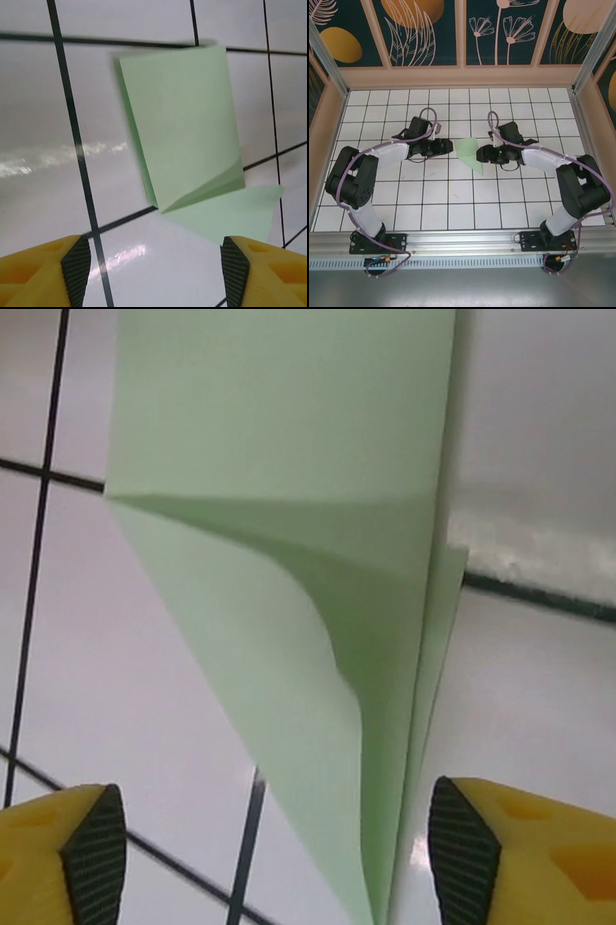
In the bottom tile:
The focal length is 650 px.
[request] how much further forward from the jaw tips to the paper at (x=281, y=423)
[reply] About 90 millimeters along the axis.
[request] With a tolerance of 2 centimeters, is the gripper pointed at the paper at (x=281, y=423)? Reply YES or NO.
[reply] NO
